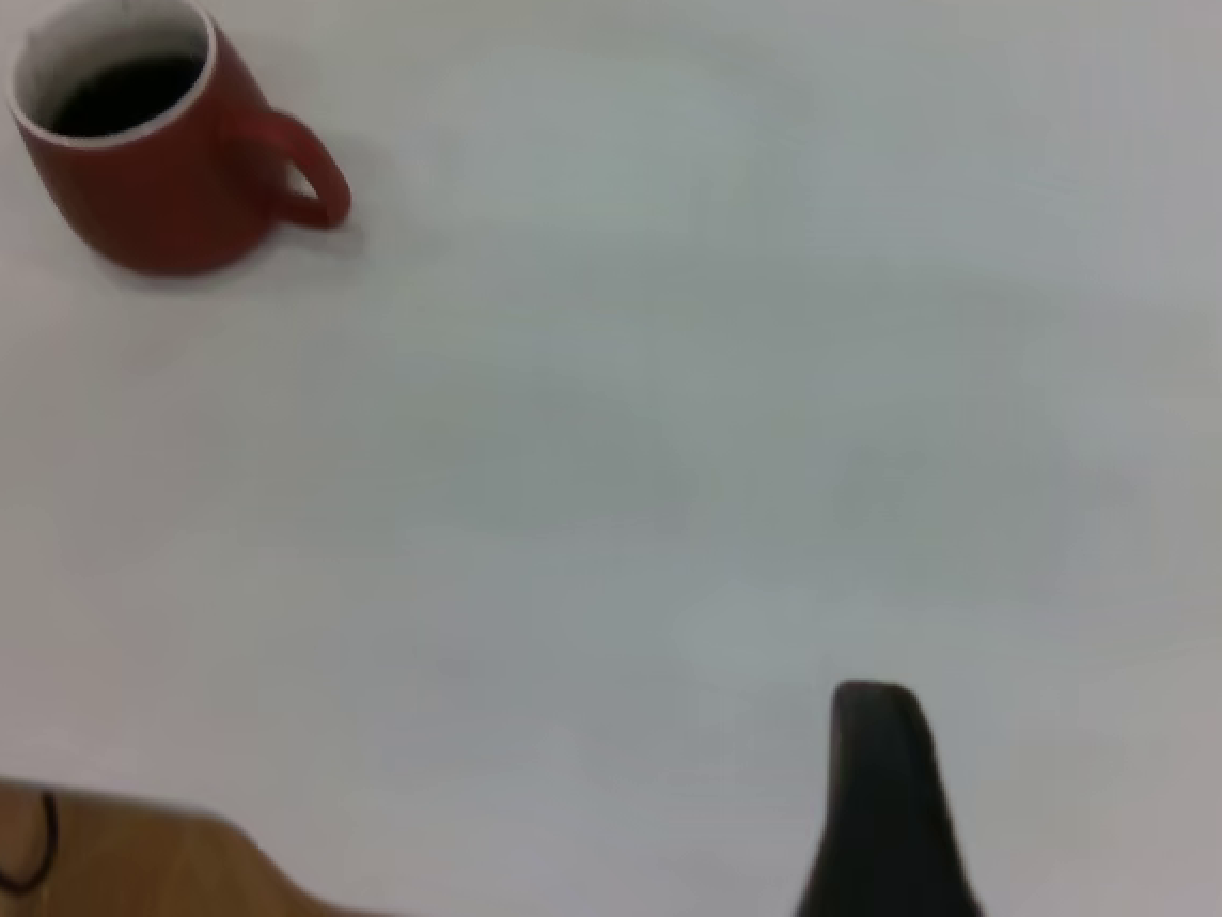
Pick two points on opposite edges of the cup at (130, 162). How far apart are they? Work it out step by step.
Physical span ≈ 9.8 cm
Edges: (60, 210), (253, 81)
Span in pixels = √((253 - 60)² + (210 - 81)²) = 232 px
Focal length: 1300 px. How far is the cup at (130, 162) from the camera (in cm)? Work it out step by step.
Distance = focal length × physical span / span in pixels = 1300 × 9.8 / 232 = 54.9 cm
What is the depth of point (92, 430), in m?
0.534
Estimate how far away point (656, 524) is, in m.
0.516
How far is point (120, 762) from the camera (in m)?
0.471
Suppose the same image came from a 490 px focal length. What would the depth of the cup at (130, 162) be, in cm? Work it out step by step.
Distance = focal length × physical span / span in pixels = 490 × 9.8 / 232 = 20.7 cm
